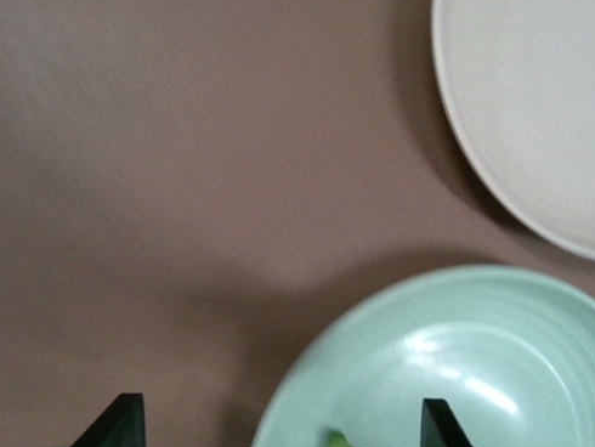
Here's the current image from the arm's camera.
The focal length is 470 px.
Query: How far is point (171, 292) from where the picture was taken?
[A] 104 millimeters [B] 202 millimeters
Result: B
Query: How far is point (120, 11) from where the picture was taken?
[A] 339 millimeters [B] 199 millimeters
Result: B
Query: How far is point (411, 79) from where the picture was taken?
[A] 215 millimeters [B] 119 millimeters [C] 387 millimeters [D] 699 millimeters
Result: A
Query: How far is point (185, 379) from where the picture was taken?
[A] 98 millimeters [B] 293 millimeters [C] 203 millimeters [D] 141 millimeters
Result: C
